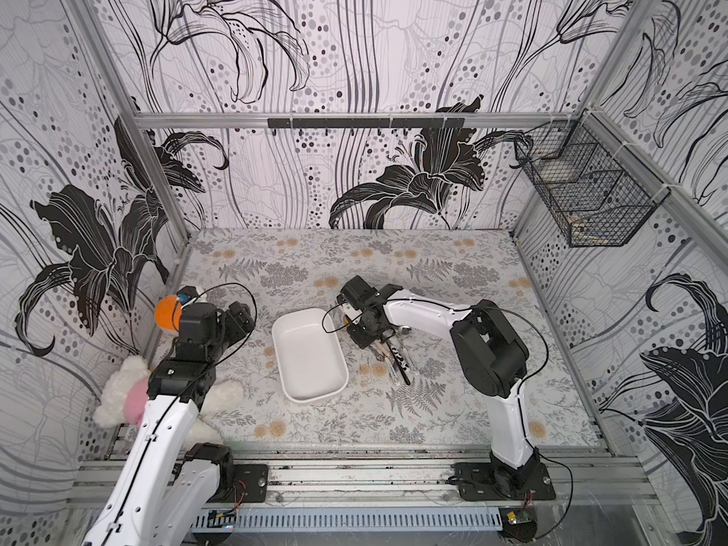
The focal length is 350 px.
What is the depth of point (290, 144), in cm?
101.6
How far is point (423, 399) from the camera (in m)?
0.870
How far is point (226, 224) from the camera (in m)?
1.243
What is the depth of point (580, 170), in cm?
91.6
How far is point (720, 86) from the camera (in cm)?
61.9
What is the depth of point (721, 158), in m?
0.618
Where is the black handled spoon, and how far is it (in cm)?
(406, 378), 90.0 cm
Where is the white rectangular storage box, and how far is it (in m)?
(311, 355), 0.940 m
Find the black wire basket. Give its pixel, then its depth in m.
(588, 180), 0.911 m
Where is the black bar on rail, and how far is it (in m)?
(273, 123), 0.923 m
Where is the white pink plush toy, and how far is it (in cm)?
(127, 390), 78.5 cm
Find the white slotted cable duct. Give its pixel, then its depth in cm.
(354, 516), 71.8 cm
